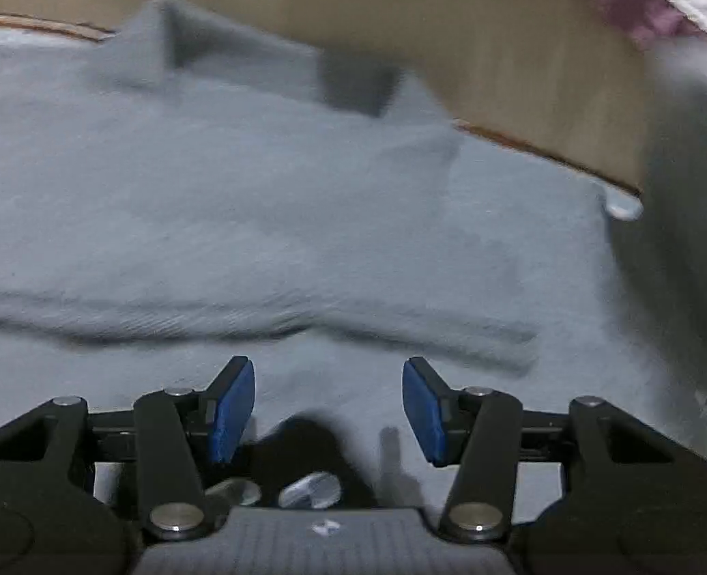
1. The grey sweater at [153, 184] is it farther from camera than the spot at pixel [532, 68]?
no
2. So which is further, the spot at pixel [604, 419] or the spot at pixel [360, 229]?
spot at pixel [360, 229]
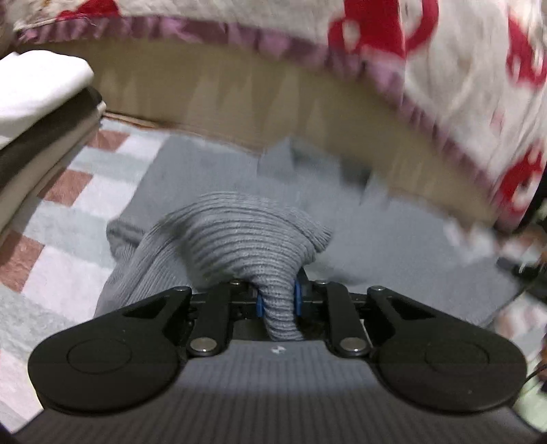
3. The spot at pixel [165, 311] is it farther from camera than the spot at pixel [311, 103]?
no
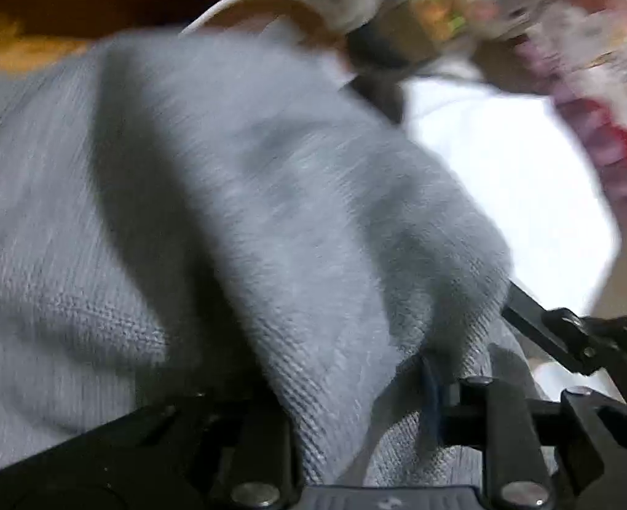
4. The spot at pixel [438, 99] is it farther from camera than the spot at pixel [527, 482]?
yes
